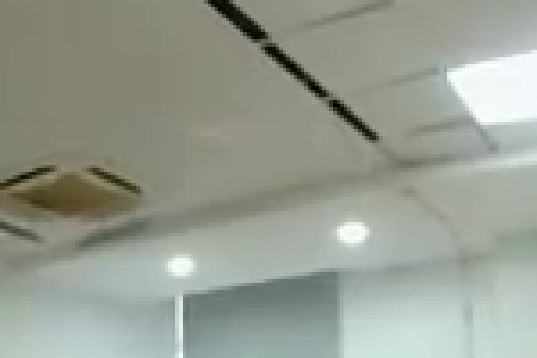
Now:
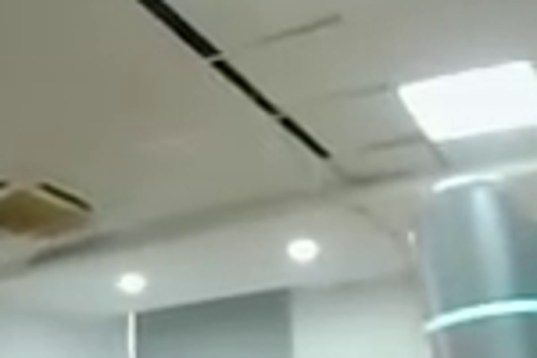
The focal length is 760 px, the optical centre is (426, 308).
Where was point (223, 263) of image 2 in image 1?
[272, 246]
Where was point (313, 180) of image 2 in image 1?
[362, 163]
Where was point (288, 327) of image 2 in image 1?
[336, 310]
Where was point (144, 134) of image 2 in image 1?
[194, 118]
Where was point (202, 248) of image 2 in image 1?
[251, 232]
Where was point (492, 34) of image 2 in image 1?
out of view
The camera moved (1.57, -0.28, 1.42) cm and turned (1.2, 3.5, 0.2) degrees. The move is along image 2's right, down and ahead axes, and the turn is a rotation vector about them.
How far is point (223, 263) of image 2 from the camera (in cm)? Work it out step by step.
In image 1: (272, 246)
Lens distortion: small
Corrected for the turn = (272, 246) rotated by (-1.2, -3.5, -0.2) degrees = (223, 262)
Disparity in y = 262 - 263 = -1 px, too small to triangulate
Depth by eye ≈ 505.2 cm
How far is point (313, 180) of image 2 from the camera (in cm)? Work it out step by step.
In image 1: (362, 163)
Lens distortion: small
Corrected for the turn = (362, 163) rotated by (-1.2, -3.5, -0.2) degrees = (315, 179)
Disparity in x = 315 - 313 = 2 px, too small to triangulate
Depth by eye ≈ 423.6 cm
